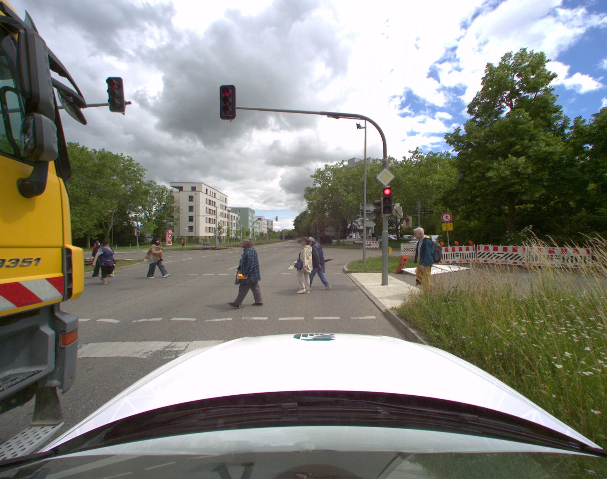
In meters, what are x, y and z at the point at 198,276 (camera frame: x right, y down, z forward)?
(-4.44, 1.54, 10.71)

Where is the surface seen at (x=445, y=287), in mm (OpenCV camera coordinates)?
(2456, 819, 4274)

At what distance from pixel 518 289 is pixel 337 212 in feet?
137

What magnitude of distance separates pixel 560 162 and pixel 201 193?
75.5 metres

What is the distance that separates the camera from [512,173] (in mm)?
11915

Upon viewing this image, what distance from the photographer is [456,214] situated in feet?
65.3

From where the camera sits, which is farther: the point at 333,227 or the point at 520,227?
the point at 333,227

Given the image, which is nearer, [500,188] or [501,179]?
[501,179]

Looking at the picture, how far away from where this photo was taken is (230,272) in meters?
11.6

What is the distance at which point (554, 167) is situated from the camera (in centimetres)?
1232

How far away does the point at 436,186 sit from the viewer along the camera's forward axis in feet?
61.6

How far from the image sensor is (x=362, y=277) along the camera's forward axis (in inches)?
368

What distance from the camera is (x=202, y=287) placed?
835 centimetres

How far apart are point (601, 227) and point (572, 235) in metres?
1.92

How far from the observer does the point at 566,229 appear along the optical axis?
38.4 feet

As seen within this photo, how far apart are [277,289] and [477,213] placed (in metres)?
18.0

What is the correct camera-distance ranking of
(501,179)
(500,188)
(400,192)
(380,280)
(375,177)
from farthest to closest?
(400,192)
(500,188)
(501,179)
(380,280)
(375,177)

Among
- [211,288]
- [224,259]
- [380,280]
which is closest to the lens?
[211,288]

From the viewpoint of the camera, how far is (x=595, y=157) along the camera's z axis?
10723 millimetres

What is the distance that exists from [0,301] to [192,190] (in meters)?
80.2

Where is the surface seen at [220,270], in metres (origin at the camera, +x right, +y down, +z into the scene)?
(-4.14, 1.51, 12.70)

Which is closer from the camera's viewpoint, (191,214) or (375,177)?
(375,177)

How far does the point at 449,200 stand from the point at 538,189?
444 cm
